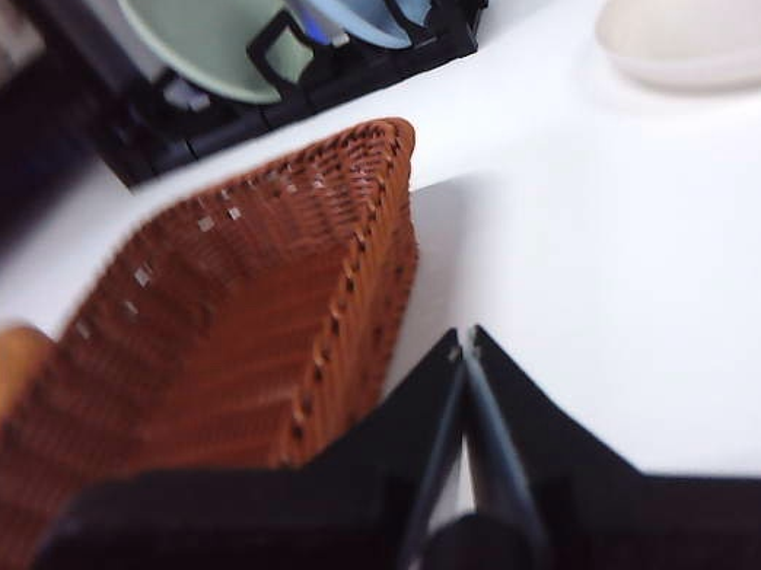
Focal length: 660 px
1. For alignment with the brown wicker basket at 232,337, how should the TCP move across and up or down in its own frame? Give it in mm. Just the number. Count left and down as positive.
(132, 125)
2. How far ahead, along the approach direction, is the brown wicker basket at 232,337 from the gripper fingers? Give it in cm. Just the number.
21.8
